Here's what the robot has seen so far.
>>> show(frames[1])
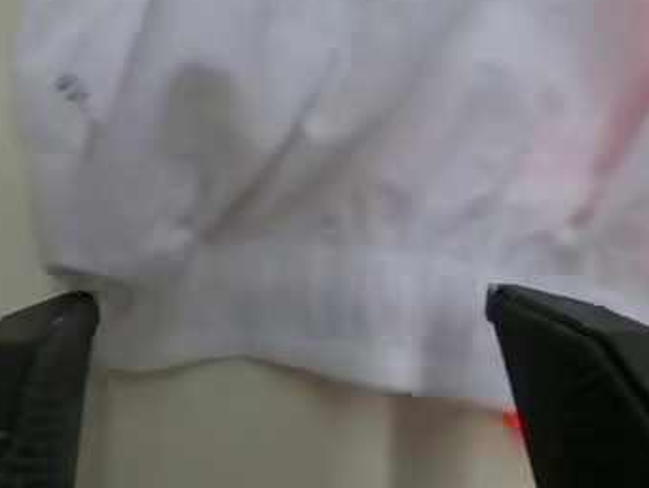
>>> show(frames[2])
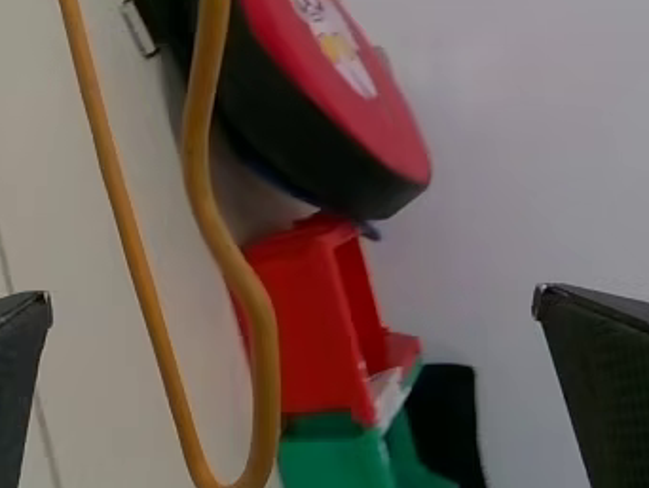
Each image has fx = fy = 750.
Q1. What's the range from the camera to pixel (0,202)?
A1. I'd say 29.7 cm.

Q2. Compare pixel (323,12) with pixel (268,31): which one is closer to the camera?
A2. Should be pixel (268,31).

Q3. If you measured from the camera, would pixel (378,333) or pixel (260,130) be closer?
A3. Pixel (260,130), I think.

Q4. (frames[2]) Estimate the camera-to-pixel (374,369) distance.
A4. Its depth is about 57.1 cm.

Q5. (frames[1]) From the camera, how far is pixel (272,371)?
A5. Close to 12.0 cm.

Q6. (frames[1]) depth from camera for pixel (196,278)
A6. That's 10.8 cm.

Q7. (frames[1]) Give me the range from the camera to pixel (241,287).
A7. Its depth is about 11.1 cm.

